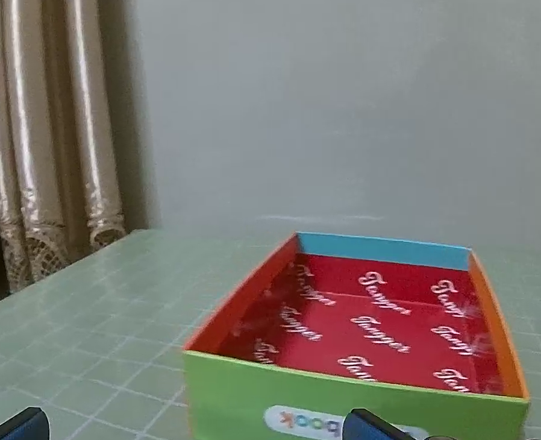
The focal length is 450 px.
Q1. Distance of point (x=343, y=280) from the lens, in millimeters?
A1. 409 mm

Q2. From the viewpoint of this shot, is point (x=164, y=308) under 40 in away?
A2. Yep

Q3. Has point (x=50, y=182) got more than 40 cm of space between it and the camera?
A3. Yep

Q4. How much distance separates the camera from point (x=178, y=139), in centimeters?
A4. 70.6 cm

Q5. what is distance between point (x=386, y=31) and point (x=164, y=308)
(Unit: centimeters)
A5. 46.6 cm

